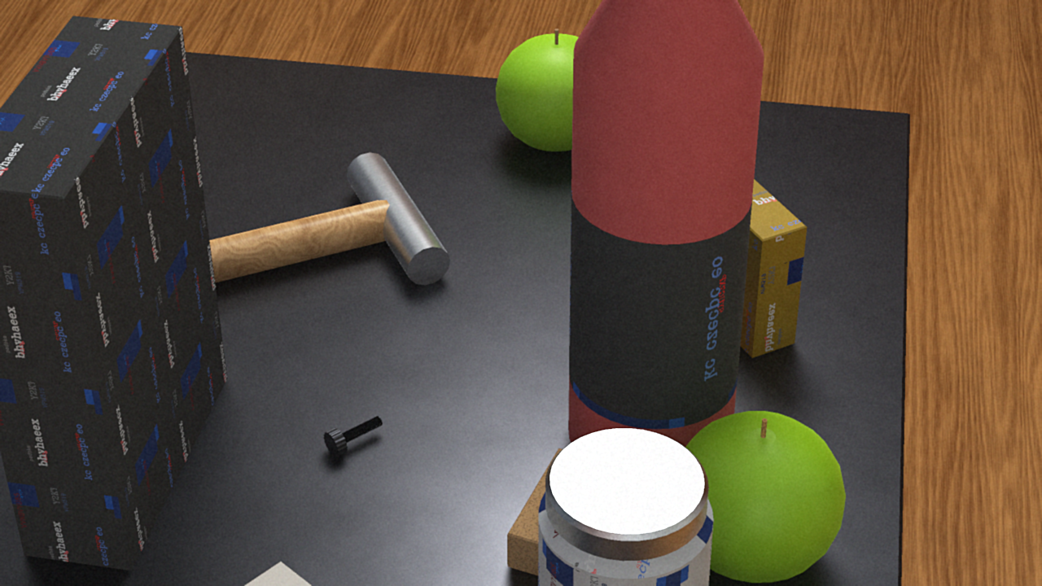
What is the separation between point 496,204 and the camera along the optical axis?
3.896 ft

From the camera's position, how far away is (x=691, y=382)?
943mm

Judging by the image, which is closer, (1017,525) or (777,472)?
(777,472)

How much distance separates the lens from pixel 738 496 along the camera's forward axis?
0.880 metres

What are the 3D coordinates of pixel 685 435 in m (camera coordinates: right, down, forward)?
(0.083, 0.073, 0.963)

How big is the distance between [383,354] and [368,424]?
0.072 meters

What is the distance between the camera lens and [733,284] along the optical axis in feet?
3.030

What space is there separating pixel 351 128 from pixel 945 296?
3.430 feet

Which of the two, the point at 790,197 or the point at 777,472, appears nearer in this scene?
the point at 777,472

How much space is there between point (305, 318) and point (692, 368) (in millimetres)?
264

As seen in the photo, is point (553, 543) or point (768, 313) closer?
point (553, 543)

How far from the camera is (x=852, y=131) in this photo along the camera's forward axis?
4.112 feet

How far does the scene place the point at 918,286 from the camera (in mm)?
2133

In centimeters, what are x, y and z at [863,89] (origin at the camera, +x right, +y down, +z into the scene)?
(44.7, -26.5, 247.1)

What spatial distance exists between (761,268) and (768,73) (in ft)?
4.978

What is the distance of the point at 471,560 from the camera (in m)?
0.940

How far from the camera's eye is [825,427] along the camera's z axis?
1.018 meters

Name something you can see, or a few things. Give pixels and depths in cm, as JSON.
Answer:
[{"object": "bolt", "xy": [341, 439], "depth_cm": 99.4}]
